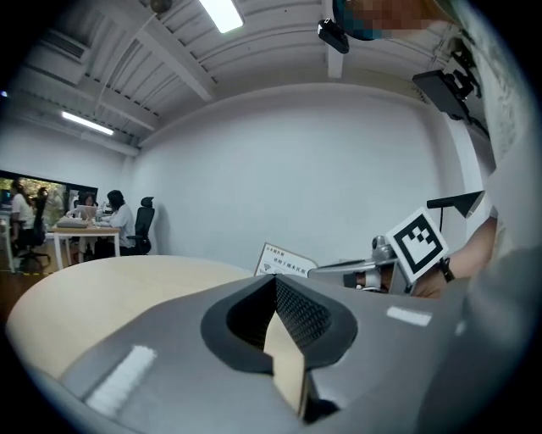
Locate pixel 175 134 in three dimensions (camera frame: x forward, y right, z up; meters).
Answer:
(1.741, -1.731, 1.457)

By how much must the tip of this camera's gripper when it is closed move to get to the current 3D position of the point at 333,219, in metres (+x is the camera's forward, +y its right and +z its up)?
(0.953, 0.528, 0.014)

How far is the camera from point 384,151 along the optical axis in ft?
3.083

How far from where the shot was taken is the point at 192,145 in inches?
62.24

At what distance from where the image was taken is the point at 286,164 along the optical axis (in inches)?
47.07

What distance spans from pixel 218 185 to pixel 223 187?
74 mm

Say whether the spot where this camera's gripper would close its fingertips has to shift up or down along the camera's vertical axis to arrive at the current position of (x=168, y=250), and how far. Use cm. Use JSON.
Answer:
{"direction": "down", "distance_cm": 49.4}

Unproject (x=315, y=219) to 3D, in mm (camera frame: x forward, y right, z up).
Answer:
(1104, 384, -40)

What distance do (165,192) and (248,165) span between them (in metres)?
1.539

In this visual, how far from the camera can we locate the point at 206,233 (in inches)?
56.09

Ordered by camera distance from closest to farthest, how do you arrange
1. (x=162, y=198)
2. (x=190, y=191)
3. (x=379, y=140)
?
(x=379, y=140) → (x=190, y=191) → (x=162, y=198)

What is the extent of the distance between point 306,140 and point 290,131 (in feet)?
0.689

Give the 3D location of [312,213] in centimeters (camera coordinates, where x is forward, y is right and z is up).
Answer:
(111.5, 35.5, 2.1)

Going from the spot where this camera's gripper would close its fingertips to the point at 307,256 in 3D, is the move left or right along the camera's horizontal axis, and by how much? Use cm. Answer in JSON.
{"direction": "right", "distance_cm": 31.3}

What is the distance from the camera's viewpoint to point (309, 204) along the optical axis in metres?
1.123

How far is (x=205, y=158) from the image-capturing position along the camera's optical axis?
148.8 centimetres

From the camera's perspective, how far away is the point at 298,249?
1.131 m

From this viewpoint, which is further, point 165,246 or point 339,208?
point 165,246

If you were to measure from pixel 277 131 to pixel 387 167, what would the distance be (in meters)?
1.172

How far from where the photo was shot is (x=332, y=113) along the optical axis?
3.535 feet

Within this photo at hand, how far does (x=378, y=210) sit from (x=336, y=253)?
54.5cm

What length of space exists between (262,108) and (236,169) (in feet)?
2.782

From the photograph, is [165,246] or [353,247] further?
[165,246]

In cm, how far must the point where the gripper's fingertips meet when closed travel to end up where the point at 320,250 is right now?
108.7

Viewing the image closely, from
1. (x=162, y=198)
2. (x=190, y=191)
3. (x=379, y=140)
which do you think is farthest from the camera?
(x=162, y=198)

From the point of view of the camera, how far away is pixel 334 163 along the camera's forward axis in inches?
42.24
